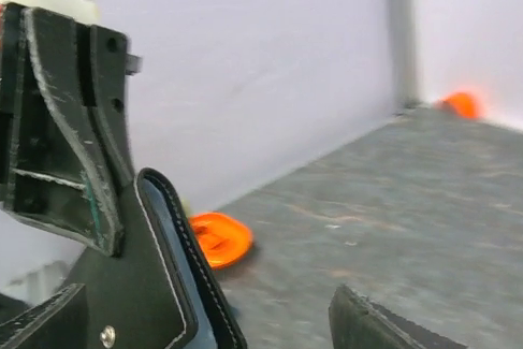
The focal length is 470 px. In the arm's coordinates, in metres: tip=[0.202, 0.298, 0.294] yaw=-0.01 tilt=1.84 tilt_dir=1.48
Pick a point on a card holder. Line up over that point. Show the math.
Card holder: pixel (166, 335)
Where the gripper would land: (229, 343)
Offset right in the image ≈ -0.018 m
Offset up in the image ≈ -0.004 m
Image right, in the arm's axes = (cos(yaw), sin(yaw)) = (cos(-0.01), sin(-0.01)) = (1.000, -0.010)
Image up, in the arm's axes = (-sin(yaw), cos(yaw)) = (0.010, 1.000)
Move = offset right × image right + offset up × image up = -0.018 × (1.000, -0.010) + (-0.004) × (0.010, 1.000) = (-0.018, -0.004) m
New position = tip + move = (0.202, 0.298) + (-0.018, -0.004) = (0.184, 0.294) m
Length of the move = √((-0.018)² + (-0.004)²) = 0.018 m
Lined up to begin with (within 0.02 m)? 0.018 < 0.02, so yes
